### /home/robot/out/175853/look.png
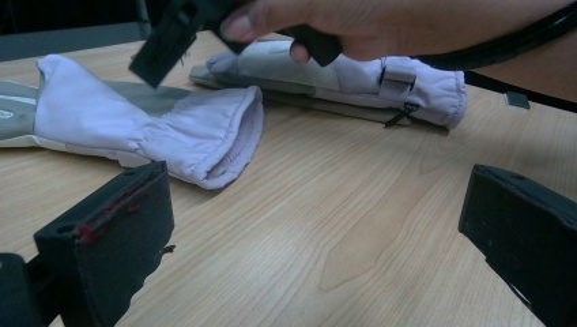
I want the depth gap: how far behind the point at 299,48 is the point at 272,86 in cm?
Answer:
About 7.8 centimeters further away.
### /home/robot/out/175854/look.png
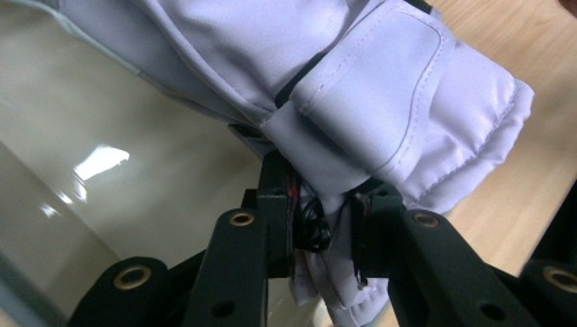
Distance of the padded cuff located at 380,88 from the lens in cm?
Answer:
Close to 7.6 centimeters.
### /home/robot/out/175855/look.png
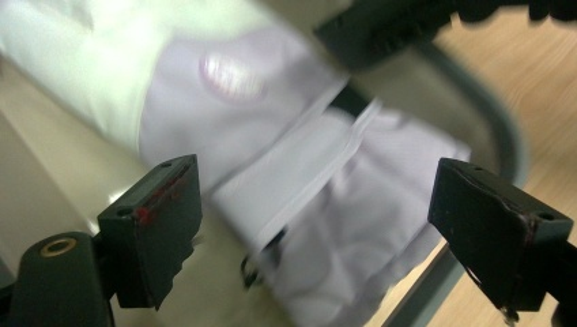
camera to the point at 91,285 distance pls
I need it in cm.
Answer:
It's about 4.9 centimeters away.
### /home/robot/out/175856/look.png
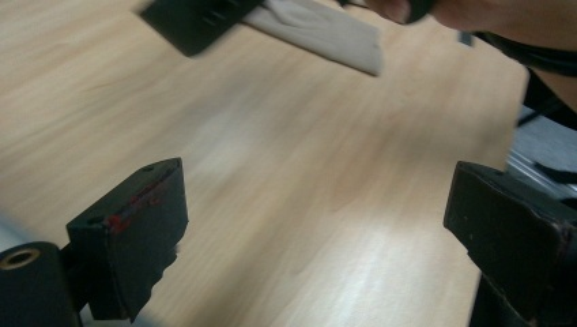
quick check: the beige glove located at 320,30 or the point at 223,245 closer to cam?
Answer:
The point at 223,245, I think.
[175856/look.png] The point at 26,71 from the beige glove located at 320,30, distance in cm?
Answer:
Around 28.9 centimeters.
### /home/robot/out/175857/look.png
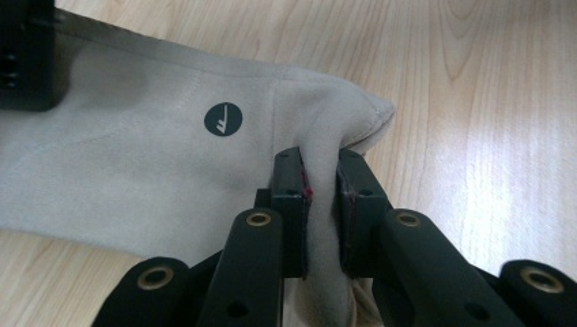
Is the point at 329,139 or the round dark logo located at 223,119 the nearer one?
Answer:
The point at 329,139 is closer to the camera.
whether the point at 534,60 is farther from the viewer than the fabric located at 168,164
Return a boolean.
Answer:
True
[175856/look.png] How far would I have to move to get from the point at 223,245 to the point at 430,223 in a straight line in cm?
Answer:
I get 17.1 centimeters.
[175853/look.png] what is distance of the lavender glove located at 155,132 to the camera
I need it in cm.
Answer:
Estimated at 19.0 centimeters.
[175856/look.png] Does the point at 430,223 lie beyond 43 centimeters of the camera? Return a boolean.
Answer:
False
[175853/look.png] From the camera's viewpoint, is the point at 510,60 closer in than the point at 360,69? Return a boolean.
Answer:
True
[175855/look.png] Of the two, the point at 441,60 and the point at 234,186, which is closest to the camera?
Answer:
The point at 234,186 is nearer the lens.
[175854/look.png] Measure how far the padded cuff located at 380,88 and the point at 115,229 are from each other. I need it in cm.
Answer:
approx 16.0 centimeters
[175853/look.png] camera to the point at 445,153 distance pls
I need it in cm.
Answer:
It's about 24.5 centimeters away.
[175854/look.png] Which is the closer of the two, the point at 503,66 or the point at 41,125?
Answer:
Looks like the point at 41,125.
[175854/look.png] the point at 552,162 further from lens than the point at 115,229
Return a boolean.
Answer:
True
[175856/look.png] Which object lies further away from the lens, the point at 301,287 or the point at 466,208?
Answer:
It would be the point at 301,287.
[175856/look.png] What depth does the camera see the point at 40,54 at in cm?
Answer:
Approximately 25.5 centimeters.
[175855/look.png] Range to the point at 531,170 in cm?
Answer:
Roughly 23.6 centimeters from the viewpoint.
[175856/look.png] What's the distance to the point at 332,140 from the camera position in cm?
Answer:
Roughly 27.2 centimeters from the viewpoint.
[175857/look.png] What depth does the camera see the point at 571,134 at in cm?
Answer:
Roughly 14.4 centimeters from the viewpoint.
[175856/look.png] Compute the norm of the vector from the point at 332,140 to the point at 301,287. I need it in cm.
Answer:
They're about 13.1 centimeters apart.
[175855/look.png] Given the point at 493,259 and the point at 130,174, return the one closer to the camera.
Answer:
The point at 493,259 is in front.
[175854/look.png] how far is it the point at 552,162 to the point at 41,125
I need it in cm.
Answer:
It's about 40.2 centimeters.
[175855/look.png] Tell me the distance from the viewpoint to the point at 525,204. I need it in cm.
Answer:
Looks like 6.6 centimeters.
